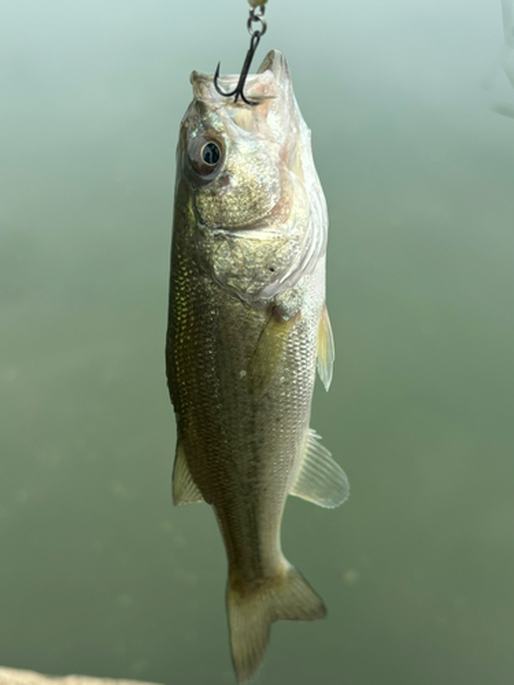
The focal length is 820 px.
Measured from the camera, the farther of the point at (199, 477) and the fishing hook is the point at (199, 477).
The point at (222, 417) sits 0.327 metres from the camera.
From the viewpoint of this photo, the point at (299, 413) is 0.335 metres away.
